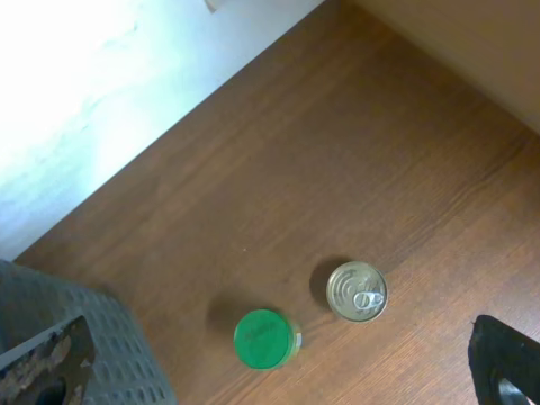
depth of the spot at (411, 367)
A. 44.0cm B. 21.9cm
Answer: A
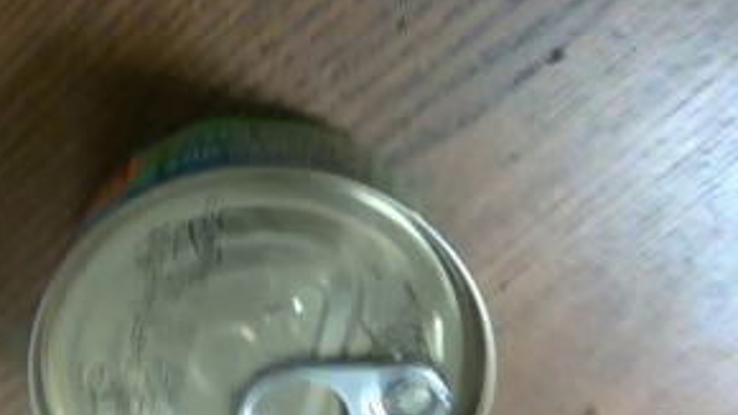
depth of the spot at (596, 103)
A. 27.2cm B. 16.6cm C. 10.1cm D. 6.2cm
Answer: B
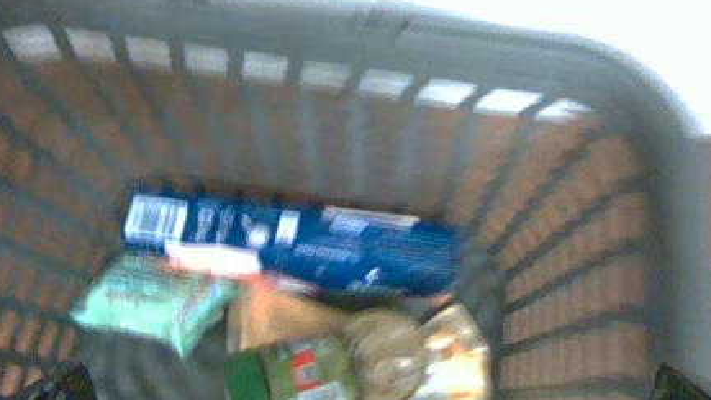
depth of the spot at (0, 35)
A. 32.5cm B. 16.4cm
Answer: A
